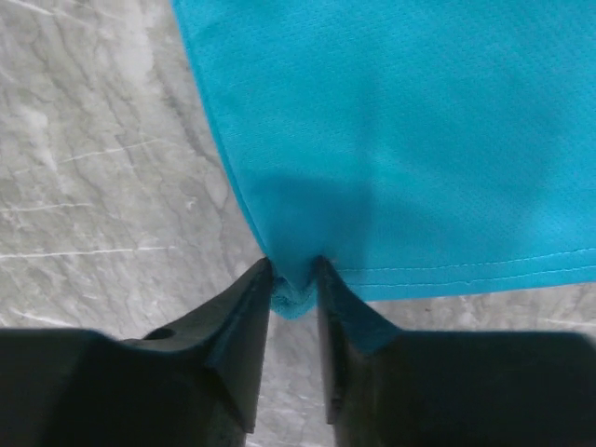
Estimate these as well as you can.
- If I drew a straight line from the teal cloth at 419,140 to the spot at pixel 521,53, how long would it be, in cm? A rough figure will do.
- 4 centimeters
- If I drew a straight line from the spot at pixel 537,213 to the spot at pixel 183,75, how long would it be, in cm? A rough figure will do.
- 13 centimeters
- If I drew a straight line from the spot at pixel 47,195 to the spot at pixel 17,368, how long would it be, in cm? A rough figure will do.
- 13 centimeters
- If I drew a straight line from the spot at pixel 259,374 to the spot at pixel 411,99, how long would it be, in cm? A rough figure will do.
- 10 centimeters
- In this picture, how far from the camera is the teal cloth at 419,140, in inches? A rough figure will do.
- 5 inches
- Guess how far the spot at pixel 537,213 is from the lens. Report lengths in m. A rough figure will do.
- 0.13 meters
